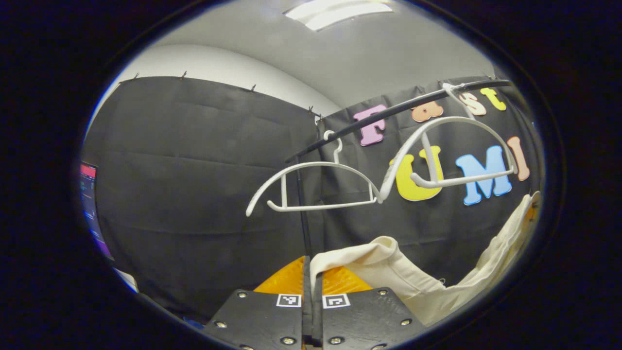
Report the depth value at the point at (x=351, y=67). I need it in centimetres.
182.7 cm
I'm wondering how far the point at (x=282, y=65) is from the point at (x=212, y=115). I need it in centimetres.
207.2 cm
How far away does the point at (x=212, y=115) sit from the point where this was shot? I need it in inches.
28.9 in
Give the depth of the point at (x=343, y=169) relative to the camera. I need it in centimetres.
97.2 cm
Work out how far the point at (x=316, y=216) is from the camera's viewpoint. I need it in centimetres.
89.3 cm
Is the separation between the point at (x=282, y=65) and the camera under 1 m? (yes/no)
no
